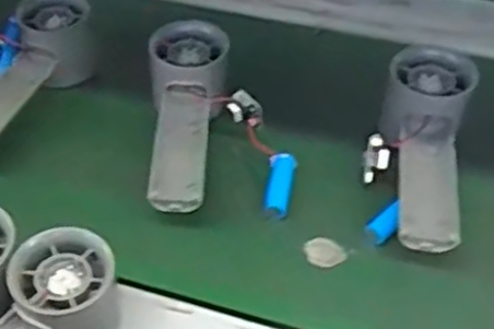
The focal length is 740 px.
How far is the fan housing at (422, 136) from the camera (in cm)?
49.1
